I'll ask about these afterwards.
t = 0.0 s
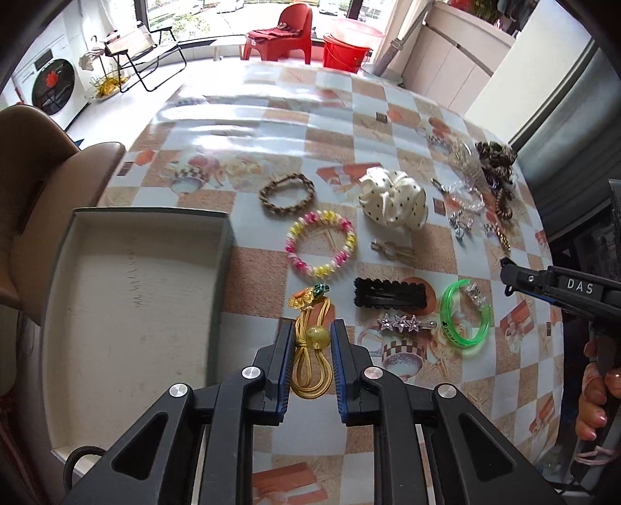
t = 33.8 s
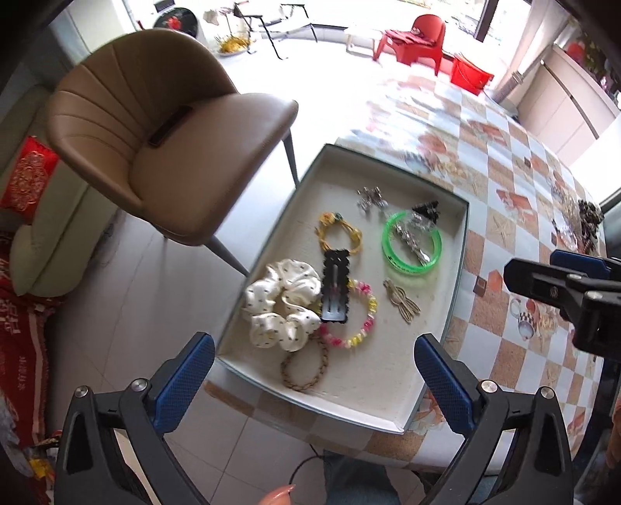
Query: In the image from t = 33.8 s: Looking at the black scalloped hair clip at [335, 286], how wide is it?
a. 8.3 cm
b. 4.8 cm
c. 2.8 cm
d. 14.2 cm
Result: c. 2.8 cm
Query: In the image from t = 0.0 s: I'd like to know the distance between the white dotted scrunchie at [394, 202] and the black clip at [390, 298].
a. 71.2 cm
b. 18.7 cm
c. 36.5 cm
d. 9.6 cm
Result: d. 9.6 cm
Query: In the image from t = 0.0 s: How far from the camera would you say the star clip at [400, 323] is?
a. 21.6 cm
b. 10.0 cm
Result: a. 21.6 cm
